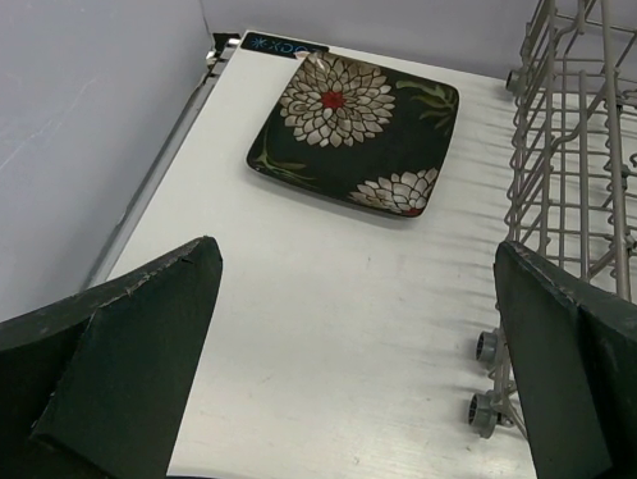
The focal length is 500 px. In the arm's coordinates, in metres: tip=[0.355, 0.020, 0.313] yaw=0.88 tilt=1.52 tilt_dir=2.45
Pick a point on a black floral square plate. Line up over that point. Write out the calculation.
Black floral square plate: at (354, 132)
Where the gripper would land: (331, 445)
Offset right in the image: about 0.009 m
Offset up in the image: about 0.312 m
Image right, in the arm's axes = (cos(yaw), sin(yaw)) = (cos(0.88), sin(0.88)) = (0.637, 0.771)
Image up, in the arm's axes = (-sin(yaw), cos(yaw)) = (-0.771, 0.637)
Move = offset right * image right + offset up * image up = 0.009 * (0.637, 0.771) + 0.312 * (-0.771, 0.637) = (-0.235, 0.206) m
New position = tip + move = (0.355, 0.020) + (-0.235, 0.206) = (0.120, 0.226) m
Length of the move = sqrt((-0.235)^2 + 0.206^2) = 0.313 m
Lined up already (within 0.02 m)? 0.313 >= 0.02, so no
